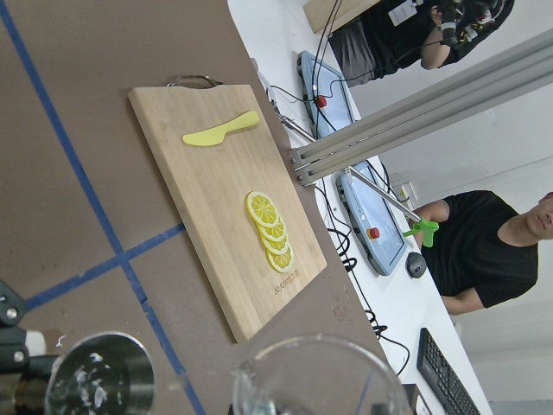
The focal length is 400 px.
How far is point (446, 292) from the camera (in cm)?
168.0
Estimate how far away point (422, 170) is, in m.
2.479
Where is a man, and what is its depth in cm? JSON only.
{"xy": [482, 255], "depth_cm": 159.5}
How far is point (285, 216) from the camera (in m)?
0.620
